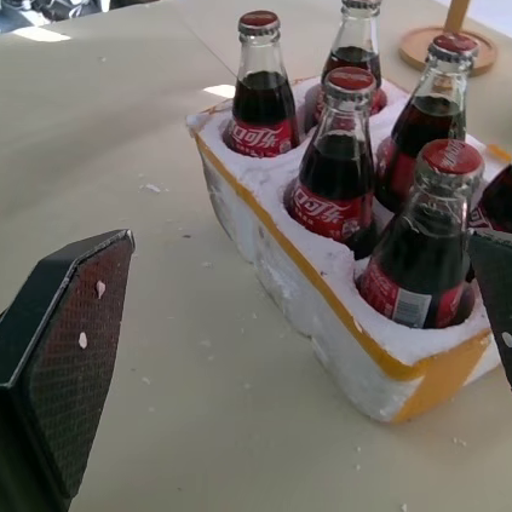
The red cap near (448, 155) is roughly 1 inch across.
